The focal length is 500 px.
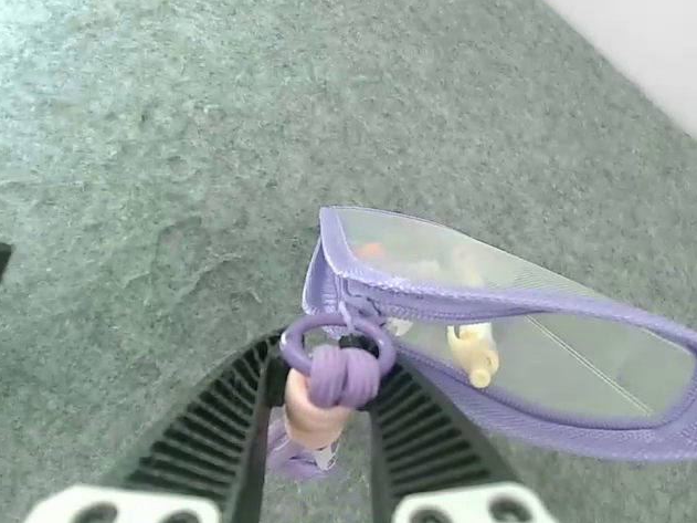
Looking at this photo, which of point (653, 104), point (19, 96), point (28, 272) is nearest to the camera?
point (28, 272)

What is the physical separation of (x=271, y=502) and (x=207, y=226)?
6.49 inches

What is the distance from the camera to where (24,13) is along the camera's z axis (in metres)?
0.321

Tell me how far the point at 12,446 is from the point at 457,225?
292 mm

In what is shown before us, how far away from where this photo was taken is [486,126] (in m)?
0.380

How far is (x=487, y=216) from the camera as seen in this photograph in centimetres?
35.9

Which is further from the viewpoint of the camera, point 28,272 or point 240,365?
point 28,272

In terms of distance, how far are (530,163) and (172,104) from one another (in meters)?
0.261

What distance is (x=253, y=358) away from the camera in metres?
0.111

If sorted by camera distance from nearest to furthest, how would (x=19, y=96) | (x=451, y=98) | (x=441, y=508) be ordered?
(x=441, y=508)
(x=19, y=96)
(x=451, y=98)

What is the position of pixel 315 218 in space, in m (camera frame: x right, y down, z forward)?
(-0.022, -0.028, 0.328)

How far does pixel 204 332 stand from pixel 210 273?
0.116 ft

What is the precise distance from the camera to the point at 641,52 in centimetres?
41.1

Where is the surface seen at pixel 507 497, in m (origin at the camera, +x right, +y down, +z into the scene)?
(0.024, 0.036, 0.076)

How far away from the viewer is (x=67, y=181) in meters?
0.299

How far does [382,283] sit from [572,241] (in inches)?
11.68

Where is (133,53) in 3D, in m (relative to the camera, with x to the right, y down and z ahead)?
(-0.141, -0.136, 0.331)

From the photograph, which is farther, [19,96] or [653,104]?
[653,104]

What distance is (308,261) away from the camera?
319 mm

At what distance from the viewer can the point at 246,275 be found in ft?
1.009

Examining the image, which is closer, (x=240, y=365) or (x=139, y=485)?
(x=139, y=485)

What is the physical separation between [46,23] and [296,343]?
0.330 meters

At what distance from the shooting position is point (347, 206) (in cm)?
33.6
